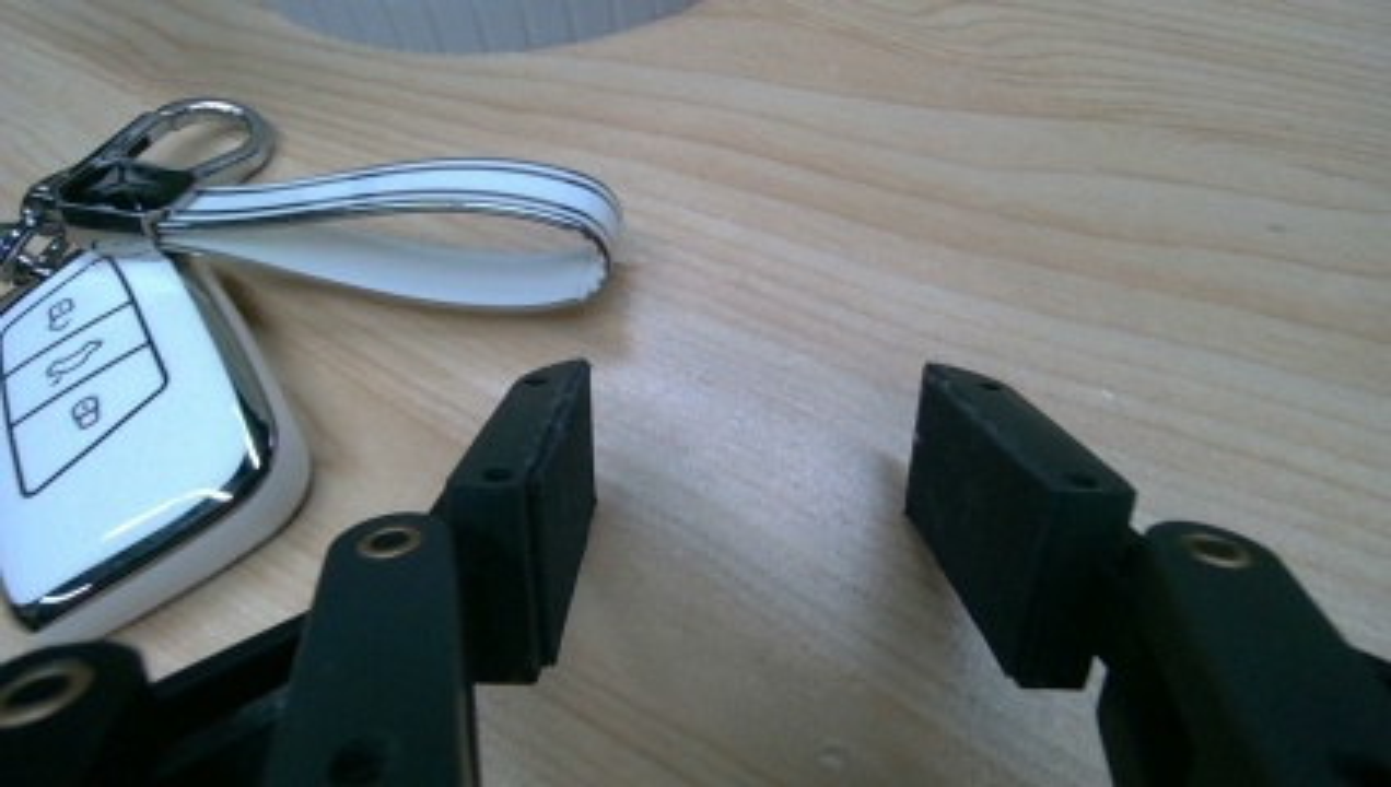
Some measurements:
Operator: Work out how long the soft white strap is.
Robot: Around 7.4 centimeters.
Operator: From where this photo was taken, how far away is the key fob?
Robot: Around 9.8 centimeters.
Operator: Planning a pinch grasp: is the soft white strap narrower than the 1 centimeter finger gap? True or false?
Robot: False.
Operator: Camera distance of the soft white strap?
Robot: Around 11.6 centimeters.
